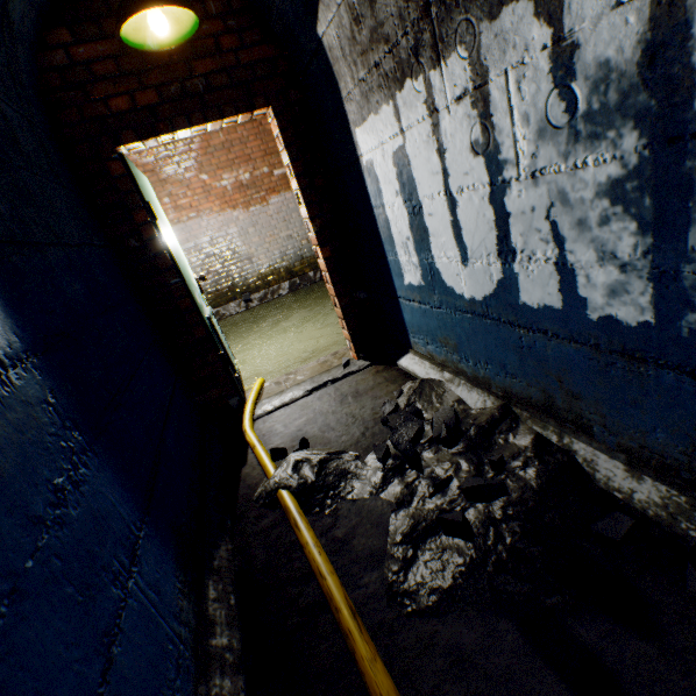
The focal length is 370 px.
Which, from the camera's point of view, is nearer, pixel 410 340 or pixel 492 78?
pixel 492 78

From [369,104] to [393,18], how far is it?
47cm

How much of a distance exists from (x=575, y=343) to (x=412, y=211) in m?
1.15

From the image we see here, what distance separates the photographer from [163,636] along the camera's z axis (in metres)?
1.11

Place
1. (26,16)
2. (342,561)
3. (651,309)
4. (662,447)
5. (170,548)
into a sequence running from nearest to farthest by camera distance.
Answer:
(651,309)
(662,447)
(170,548)
(342,561)
(26,16)

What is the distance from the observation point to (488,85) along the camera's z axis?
1332 millimetres

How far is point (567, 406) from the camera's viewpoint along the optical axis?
1620 millimetres

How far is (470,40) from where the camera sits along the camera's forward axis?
1.32 meters

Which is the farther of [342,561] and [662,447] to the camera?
[342,561]

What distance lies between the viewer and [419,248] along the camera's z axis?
2.22 metres

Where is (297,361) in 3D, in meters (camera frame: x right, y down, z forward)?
(-0.67, 0.18, 4.98)

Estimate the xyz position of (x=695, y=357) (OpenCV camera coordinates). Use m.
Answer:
(1.01, 0.03, 1.06)

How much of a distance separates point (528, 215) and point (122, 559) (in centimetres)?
177

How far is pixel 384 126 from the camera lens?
2.04 meters

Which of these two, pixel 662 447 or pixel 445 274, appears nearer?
pixel 662 447

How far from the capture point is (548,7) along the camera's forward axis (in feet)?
3.44

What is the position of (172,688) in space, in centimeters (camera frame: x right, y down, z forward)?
(-49, 95, 104)

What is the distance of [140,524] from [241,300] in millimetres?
6640

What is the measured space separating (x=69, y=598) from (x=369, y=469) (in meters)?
1.44

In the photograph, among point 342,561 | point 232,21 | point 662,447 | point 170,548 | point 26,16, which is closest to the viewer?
point 662,447

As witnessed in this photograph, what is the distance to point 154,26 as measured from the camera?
2125mm

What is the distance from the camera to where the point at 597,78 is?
101 centimetres

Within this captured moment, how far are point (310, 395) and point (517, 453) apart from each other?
71.6 inches
